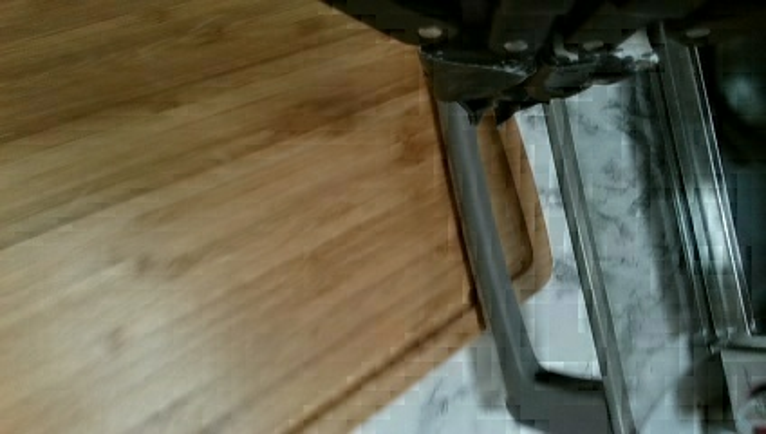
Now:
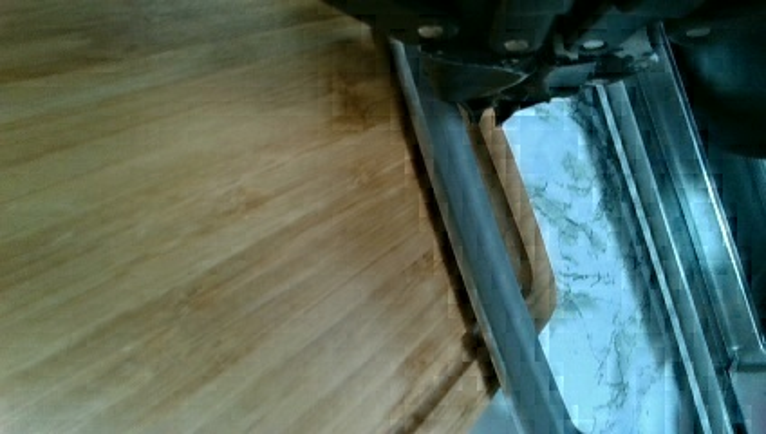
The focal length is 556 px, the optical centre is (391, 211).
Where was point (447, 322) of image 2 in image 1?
[458, 282]
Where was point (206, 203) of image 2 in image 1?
[321, 210]
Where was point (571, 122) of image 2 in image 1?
[620, 133]
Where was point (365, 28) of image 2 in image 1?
[426, 97]
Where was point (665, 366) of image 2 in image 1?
[680, 337]
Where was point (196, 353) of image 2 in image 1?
[311, 283]
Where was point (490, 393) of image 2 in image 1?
[486, 327]
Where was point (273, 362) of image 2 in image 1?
[349, 292]
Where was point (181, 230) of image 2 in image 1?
[308, 224]
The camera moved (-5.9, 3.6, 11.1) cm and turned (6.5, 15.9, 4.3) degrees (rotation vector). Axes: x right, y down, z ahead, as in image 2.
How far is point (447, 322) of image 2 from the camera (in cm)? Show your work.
In image 1: (458, 282)
Lens distortion: small
Without the rotation = (458, 282) rotated by (-6.5, -15.9, -4.3) degrees = (310, 349)
Disparity in x = 310 - 447 = -137 px
Pixels from centre = 310 - 391 = -81 px
Depth = (focal length · move right - pixels from centre · move ahead) / disparity = (556 · (-5.9) - (-81) · 11.1) / (-137) = (-3280.4 - (-899.1)) / (-137) = -2381.3 / (-137) = 17.4 cm
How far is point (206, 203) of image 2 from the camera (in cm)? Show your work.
In image 1: (321, 210)
Lens distortion: small
Without the rotation = (321, 210) rotated by (-6.5, -15.9, -4.3) degrees = (156, 288)
Disparity in y = 288 - 203 = 85 px
Pixels from centre = 288 - 211 = 77 px
Depth = (focal length · move down - pixels from centre · move ahead) / disparity = (556 · 3.6 - 77 · 11.1) / 85 = (2001.6 - 854.7) / 85 = 1146.9 / 85 = 13.5 cm
